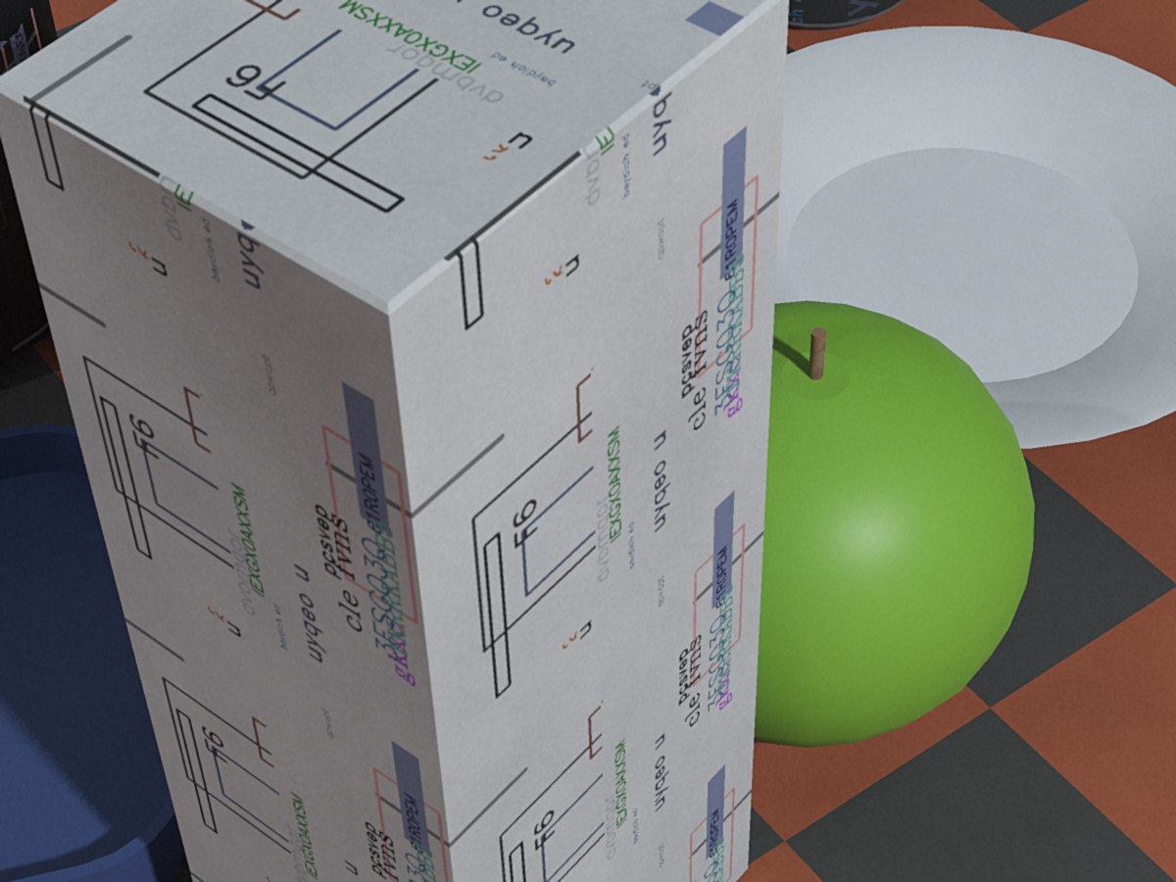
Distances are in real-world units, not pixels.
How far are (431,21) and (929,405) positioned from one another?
0.150 m

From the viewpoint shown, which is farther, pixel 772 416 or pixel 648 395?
pixel 772 416

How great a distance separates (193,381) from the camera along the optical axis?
0.948ft

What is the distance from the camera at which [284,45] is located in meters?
0.281

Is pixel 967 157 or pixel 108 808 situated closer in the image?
pixel 108 808

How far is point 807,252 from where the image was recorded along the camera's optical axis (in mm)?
533

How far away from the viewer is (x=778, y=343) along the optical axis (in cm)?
41.2

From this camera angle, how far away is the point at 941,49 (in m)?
0.566

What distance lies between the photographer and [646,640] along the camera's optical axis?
34.2 cm

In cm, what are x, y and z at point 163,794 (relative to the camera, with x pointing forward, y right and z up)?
(43.6, -7.8, -6.5)

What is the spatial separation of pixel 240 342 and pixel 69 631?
0.204 metres

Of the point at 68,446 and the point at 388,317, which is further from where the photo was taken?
the point at 68,446

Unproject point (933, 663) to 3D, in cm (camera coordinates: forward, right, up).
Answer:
(40.5, 5.9, -3.8)

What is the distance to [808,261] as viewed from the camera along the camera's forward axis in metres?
0.531

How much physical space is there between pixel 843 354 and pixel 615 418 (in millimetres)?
115

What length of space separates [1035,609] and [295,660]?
0.195 meters

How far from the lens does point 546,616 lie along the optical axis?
313 millimetres
